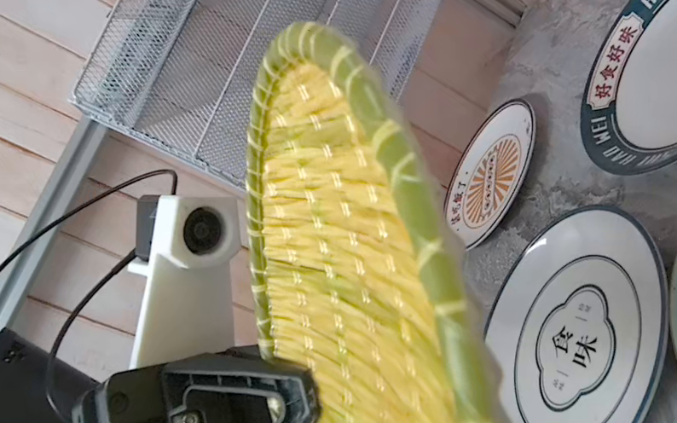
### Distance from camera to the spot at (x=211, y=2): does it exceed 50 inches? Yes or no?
no

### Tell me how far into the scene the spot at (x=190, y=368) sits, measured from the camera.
9.5 inches

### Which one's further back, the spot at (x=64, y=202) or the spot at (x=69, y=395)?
the spot at (x=64, y=202)

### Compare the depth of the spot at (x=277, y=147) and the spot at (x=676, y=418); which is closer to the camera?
the spot at (x=277, y=147)

